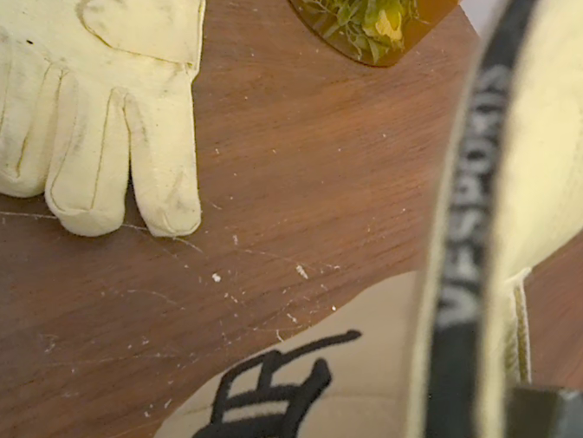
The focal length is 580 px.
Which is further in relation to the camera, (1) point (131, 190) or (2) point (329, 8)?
(2) point (329, 8)

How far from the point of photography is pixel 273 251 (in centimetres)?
36.7

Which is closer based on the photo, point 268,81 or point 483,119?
point 483,119

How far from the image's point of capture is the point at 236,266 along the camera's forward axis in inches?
13.74

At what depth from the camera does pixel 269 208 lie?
38.0 centimetres

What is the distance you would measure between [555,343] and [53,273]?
0.386 meters

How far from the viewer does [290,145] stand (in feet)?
1.356

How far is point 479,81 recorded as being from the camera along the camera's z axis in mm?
58

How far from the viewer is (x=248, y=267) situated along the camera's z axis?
353 millimetres

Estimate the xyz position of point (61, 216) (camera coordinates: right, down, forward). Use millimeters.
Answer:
(-107, -2, 302)

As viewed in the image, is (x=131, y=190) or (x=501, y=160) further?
(x=131, y=190)

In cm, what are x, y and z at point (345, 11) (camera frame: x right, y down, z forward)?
(4.6, -15.6, 46.3)

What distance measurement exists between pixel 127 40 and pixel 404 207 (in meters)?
0.223

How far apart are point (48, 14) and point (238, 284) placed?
0.580 feet

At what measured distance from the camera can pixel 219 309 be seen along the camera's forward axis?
0.332m

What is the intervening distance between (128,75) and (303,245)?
14.2 centimetres

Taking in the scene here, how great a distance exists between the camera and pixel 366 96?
0.483 m

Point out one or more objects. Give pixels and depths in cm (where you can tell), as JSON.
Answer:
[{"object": "black embroidered logo", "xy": [267, 433]}, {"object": "black-taped sweatband", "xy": [471, 208], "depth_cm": 5.4}, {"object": "cream work glove", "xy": [78, 31], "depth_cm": 35.1}]
